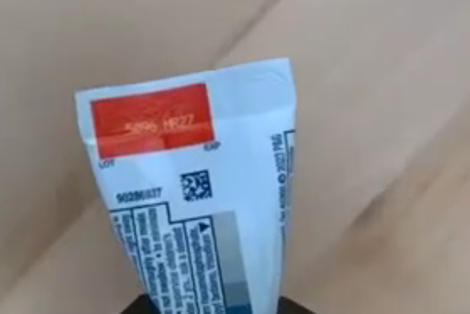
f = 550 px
How long is the red label please? Round it.
2 cm
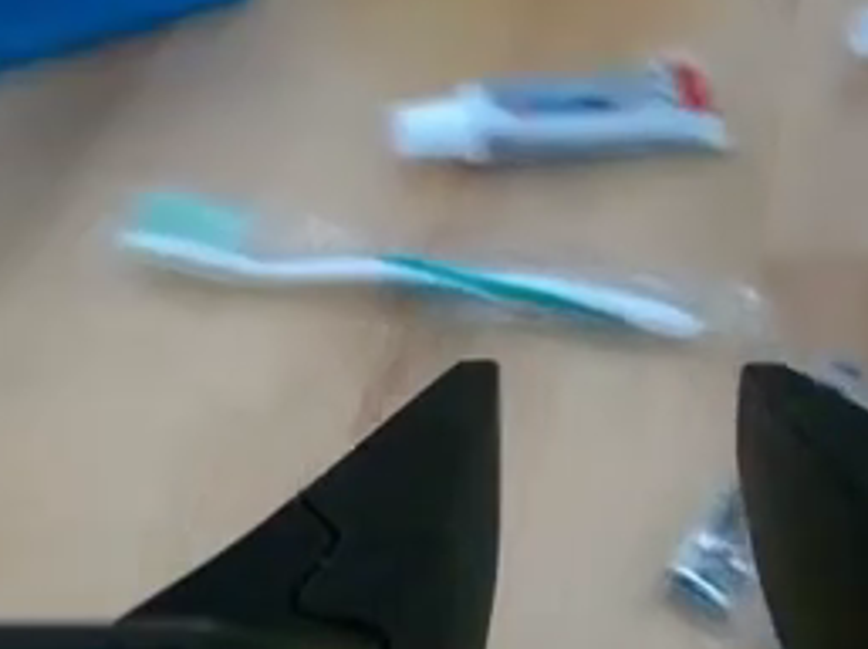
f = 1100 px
How long is the small toothpaste tube at 521,119 please?
A. 19 cm
B. 10 cm
C. 37 cm
B.
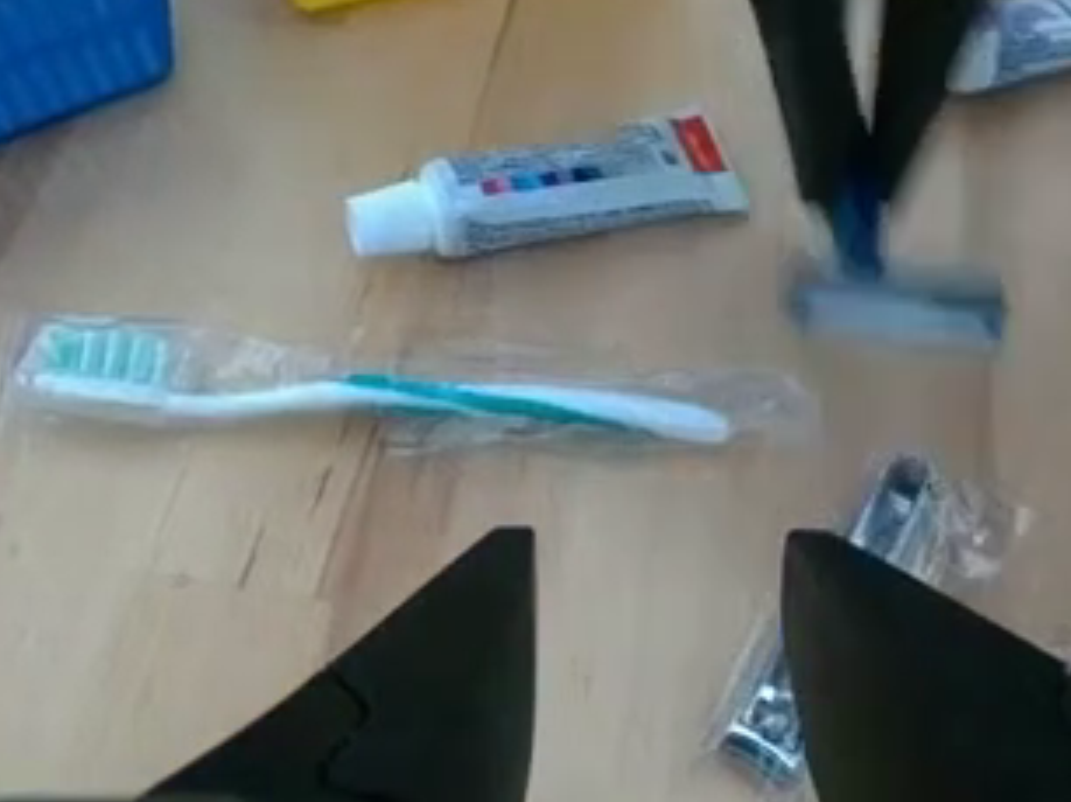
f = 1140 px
How long is the toothpaste tube at 502,201 please?
A. 7 cm
B. 10 cm
C. 4 cm
B.
